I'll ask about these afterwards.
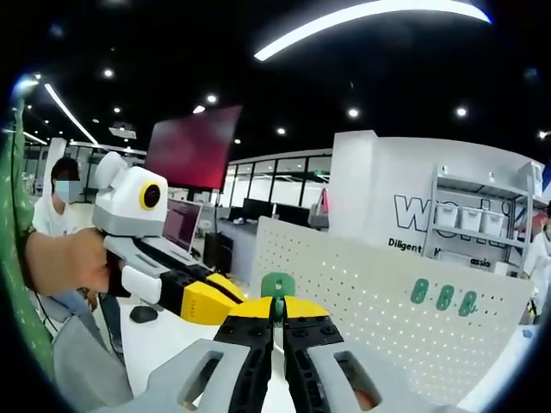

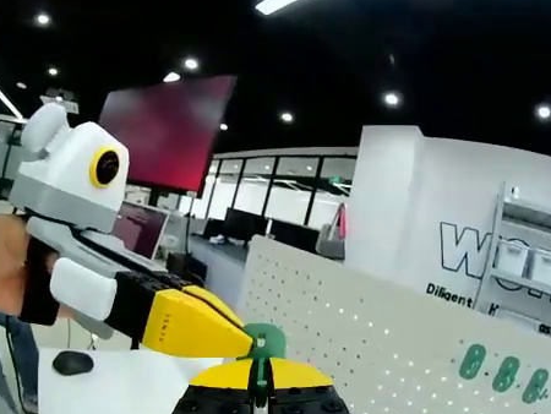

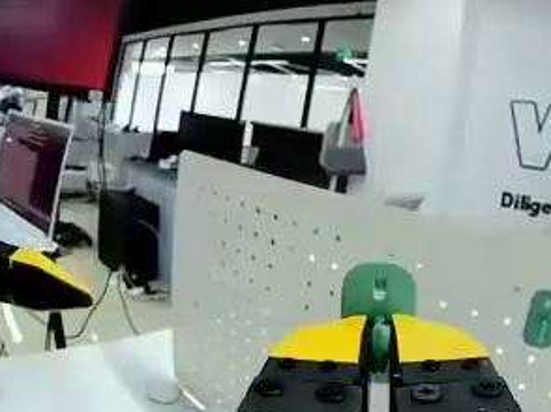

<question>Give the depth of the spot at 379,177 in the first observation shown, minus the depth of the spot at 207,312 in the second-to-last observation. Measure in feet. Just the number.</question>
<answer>7.7</answer>
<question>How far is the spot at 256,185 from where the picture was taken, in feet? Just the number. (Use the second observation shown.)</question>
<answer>17.3</answer>
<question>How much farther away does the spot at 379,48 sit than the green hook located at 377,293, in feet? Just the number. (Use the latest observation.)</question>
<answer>8.2</answer>
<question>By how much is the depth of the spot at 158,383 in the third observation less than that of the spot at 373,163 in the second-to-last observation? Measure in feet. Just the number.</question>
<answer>7.0</answer>
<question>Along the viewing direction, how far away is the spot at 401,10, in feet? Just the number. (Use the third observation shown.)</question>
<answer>8.2</answer>
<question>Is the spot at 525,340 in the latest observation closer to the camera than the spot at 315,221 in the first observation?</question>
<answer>Yes.</answer>
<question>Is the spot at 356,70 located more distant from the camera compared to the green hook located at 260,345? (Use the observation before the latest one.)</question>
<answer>Yes.</answer>
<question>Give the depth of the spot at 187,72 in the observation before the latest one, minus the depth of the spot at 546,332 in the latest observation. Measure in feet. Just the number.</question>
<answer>9.5</answer>
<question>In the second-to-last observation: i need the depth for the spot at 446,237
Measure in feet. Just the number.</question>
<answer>7.2</answer>
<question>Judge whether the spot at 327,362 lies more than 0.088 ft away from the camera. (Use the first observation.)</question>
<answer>Yes.</answer>
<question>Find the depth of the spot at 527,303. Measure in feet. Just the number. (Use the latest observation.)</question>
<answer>0.7</answer>
